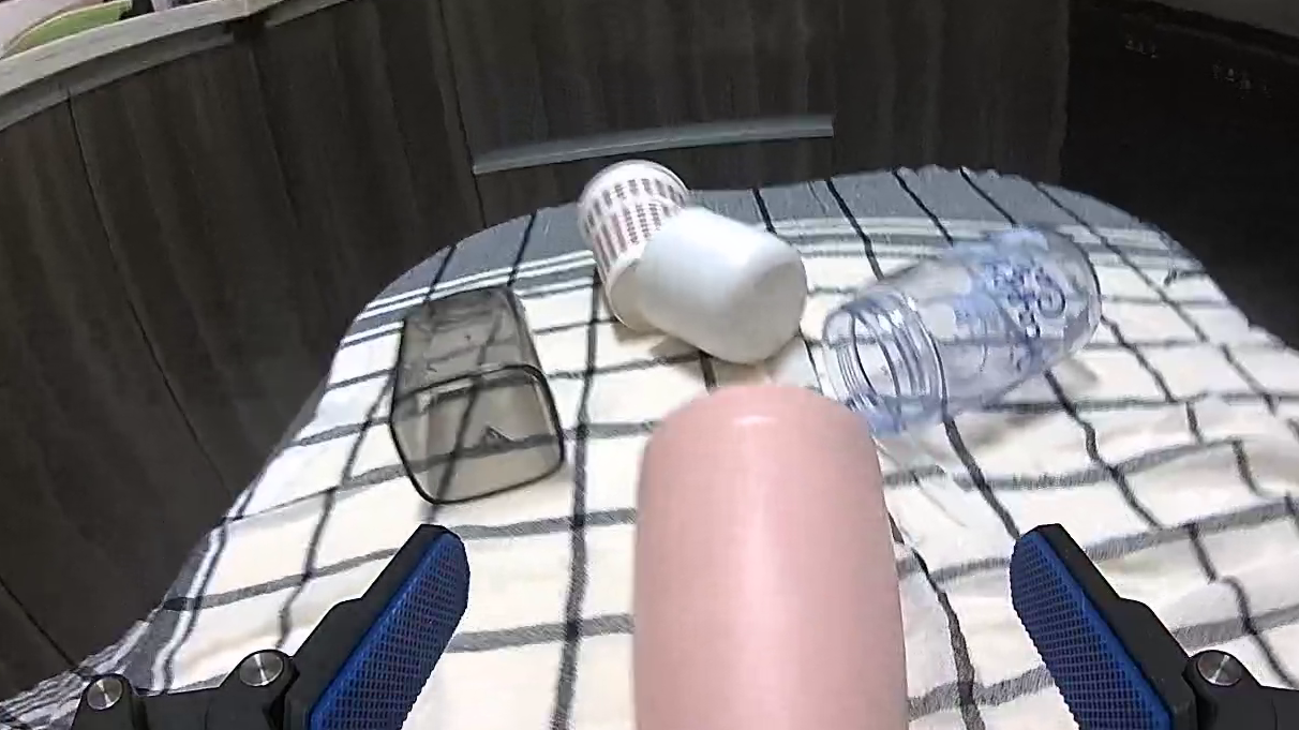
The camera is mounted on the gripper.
Depth estimate for the cloth located at (1220, 478), please.
[A] 332 mm
[B] 218 mm
[B] 218 mm
depth from camera for the white cup located at (720, 285)
[A] 144 mm
[B] 297 mm
[C] 207 mm
[D] 101 mm
[B] 297 mm
Measure the width of the white cup located at (720, 285) from the image.
[A] 84 mm
[B] 186 mm
[C] 125 mm
[D] 277 mm
[A] 84 mm
